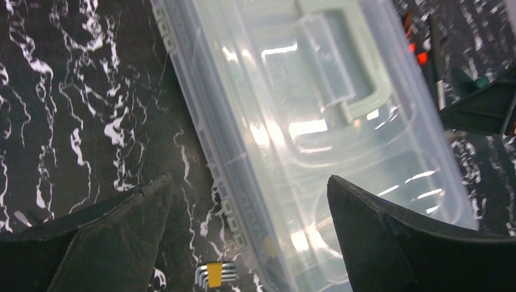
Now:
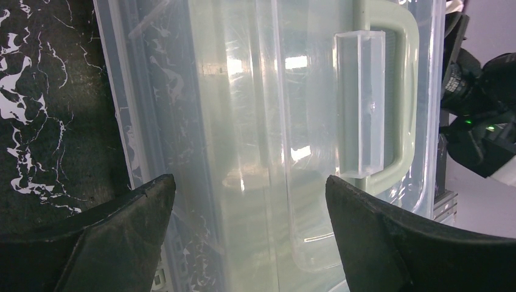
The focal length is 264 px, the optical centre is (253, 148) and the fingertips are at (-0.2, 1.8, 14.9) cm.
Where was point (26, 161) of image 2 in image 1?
[122, 169]
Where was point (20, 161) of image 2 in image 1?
[119, 169]
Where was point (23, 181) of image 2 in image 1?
[120, 182]
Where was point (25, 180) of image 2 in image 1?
[121, 181]
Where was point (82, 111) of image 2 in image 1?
[153, 136]
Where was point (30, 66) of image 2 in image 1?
[128, 112]
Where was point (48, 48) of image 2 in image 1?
[137, 102]
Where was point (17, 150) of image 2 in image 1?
[118, 162]
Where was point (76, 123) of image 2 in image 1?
[150, 144]
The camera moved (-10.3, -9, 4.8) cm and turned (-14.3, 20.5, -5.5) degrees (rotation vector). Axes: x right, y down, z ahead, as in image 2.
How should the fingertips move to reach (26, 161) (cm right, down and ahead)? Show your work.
Same point in image 1: (122, 169)
Lens distortion: small
Corrected for the turn = (122, 169) rotated by (14.3, -20.5, 5.5) degrees = (-33, 75)
Shift in y = 75 - 161 = -86 px
Pixels from centre = 75 - 148 = -73 px
Depth = (focal length · move down - pixels from centre · move ahead) / shift = (264 · (-9) - (-73) · 4.8) / (-86) = (-2376 - (-350.4)) / (-86) = -2025.6 / (-86) = 23.6 cm
Right of the camera ≈ -20.6 cm
Down from the camera ≈ 1.2 cm
Offset = (right, down, depth) - fingertips = (-20.6, 1.2, 23.6) - (-0.2, 1.8, 14.9) = (-20.4, -0.6, 8.7) cm
Between the fingers? no
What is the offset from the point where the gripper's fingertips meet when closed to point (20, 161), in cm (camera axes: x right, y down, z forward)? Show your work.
Same point in image 1: (119, 169)
Lens distortion: small
Corrected for the turn = (119, 169) rotated by (14.3, -20.5, 5.5) degrees = (-38, 75)
Shift in y = 75 - 161 = -86 px
Pixels from centre = 75 - 148 = -73 px
Depth = (focal length · move down - pixels from centre · move ahead) / shift = (264 · (-9) - (-73) · 4.8) / (-86) = (-2376 - (-350.4)) / (-86) = -2025.6 / (-86) = 23.6 cm
Right of the camera ≈ -21.2 cm
Down from the camera ≈ 1.2 cm
Offset = (right, down, depth) - fingertips = (-21.2, 1.2, 23.6) - (-0.2, 1.8, 14.9) = (-21.0, -0.6, 8.7) cm
Between the fingers? no
